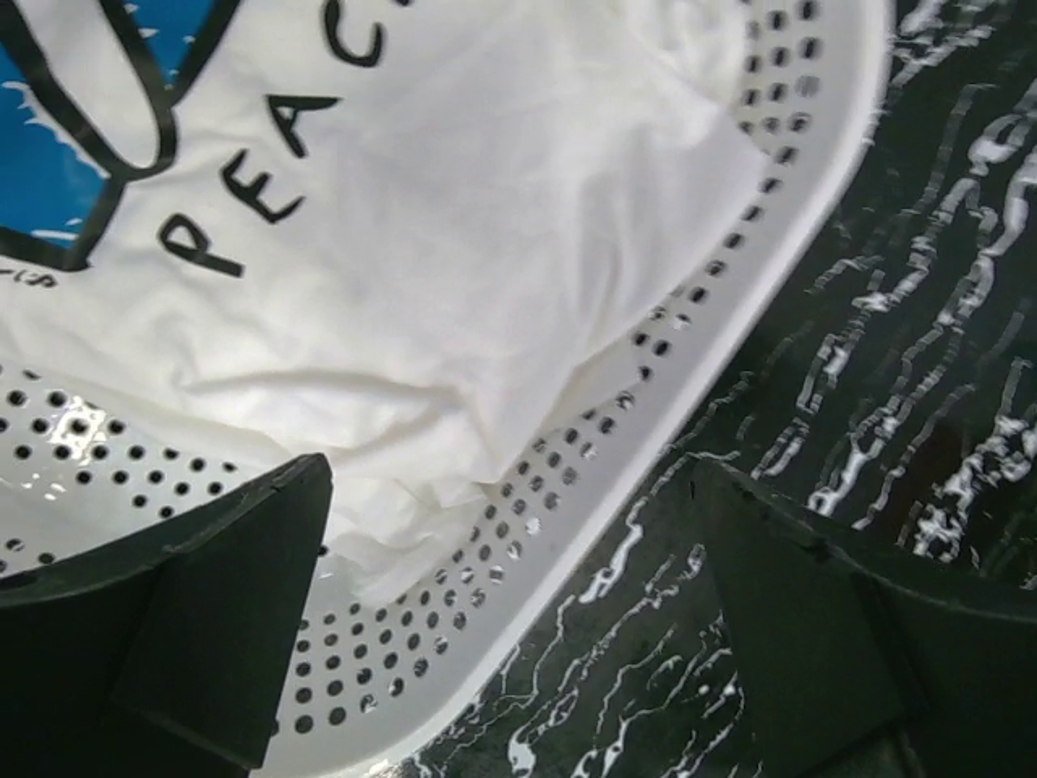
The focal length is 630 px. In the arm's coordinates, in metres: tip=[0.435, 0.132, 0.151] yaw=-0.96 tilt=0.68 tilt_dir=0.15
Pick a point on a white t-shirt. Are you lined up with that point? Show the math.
White t-shirt: pixel (470, 211)
Where the gripper would land if it went straight down: (425, 380)
Error right in the picture: about 0.021 m
Error up in the picture: about 0.062 m
Picture right, in the arm's axes = (cos(yaw), sin(yaw)) = (cos(-0.96), sin(-0.96)) = (0.574, -0.819)
Picture up, in the arm's axes = (-sin(yaw), cos(yaw)) = (0.819, 0.574)
Move = error right * picture right + error up * picture up = 0.021 * (0.574, -0.819) + 0.062 * (0.819, 0.574) = (0.063, 0.018) m
Target = tip + move = (0.435, 0.132) + (0.063, 0.018) = (0.498, 0.150) m
Length of the move = sqrt(0.063^2 + 0.018^2) = 0.066 m
Lined up (within 0.02 m)? 0.066 >= 0.02, so no
